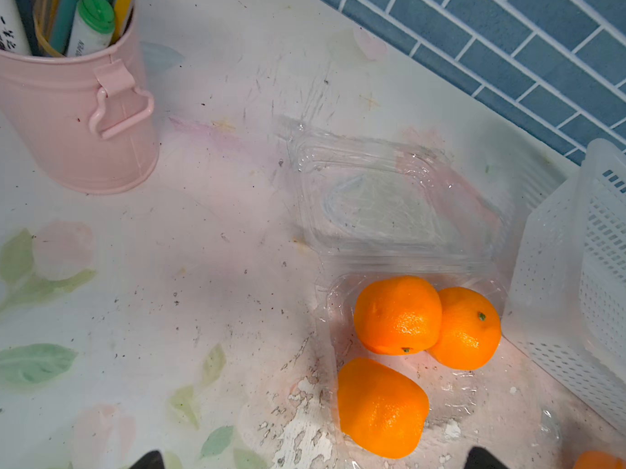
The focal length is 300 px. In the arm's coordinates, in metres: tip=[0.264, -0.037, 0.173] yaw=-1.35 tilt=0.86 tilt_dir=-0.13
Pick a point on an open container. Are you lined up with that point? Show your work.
Open container: at (384, 209)
Going straight down, the gripper lands at: (237, 413)
Gap right in the image ≈ 0.149 m
Gap up in the image ≈ 0.200 m
Image right, in the arm's axes = (cos(yaw), sin(yaw)) = (cos(-1.35), sin(-1.35)) = (0.219, -0.976)
Image up, in the arm's axes = (-sin(yaw), cos(yaw)) = (0.976, 0.219)
Move = gap right * image right + gap up * image up = 0.149 * (0.219, -0.976) + 0.200 * (0.976, 0.219) = (0.228, -0.102) m
Target = tip + move = (0.264, -0.037) + (0.228, -0.102) = (0.492, -0.139) m
Length of the move = sqrt(0.228^2 + (-0.102)^2) = 0.250 m
Lined up (within 0.02 m)? 0.250 >= 0.02, so no
